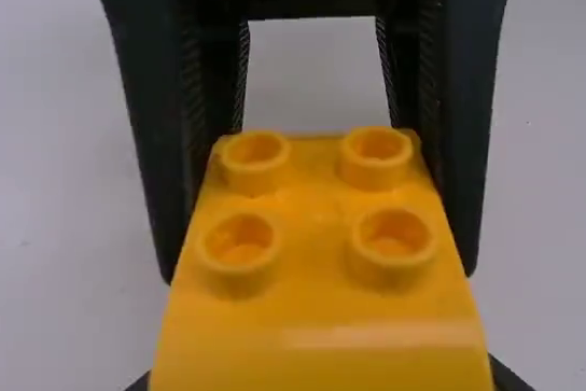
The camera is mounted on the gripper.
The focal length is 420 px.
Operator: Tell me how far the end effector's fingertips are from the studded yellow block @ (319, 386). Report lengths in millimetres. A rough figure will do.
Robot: 52 mm
